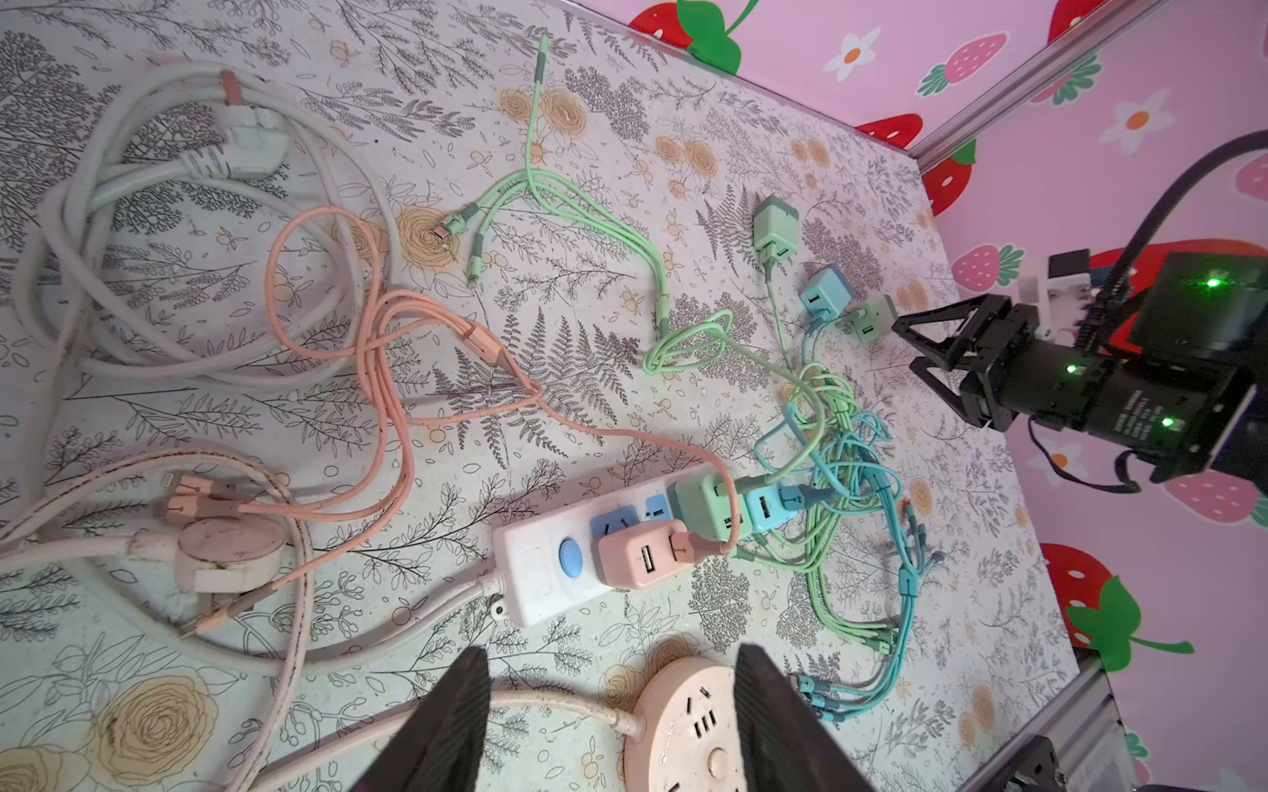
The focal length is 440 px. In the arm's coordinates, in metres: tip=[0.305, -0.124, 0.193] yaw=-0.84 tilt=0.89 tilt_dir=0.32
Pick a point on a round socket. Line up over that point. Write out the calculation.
Round socket: at (687, 727)
Going straight down, the gripper lands at: (465, 614)
Offset right in the image ≈ 0.132 m
Offset up in the image ≈ -0.063 m
Image right, in the arm's axes = (cos(yaw), sin(yaw)) = (cos(-0.84), sin(-0.84)) = (0.667, -0.745)
Image up, in the arm's axes = (-sin(yaw), cos(yaw)) = (0.745, 0.667)
Move = offset right × image right + offset up × image up = 0.132 × (0.667, -0.745) + (-0.063) × (0.745, 0.667) = (0.041, -0.140) m
Target = tip + move = (0.305, -0.124) + (0.041, -0.140) = (0.346, -0.264) m
Distance to move = √(0.041² + (-0.140)²) = 0.146 m
Lined up to begin with (within 0.02 m)? 0.146 ≥ 0.02, so no
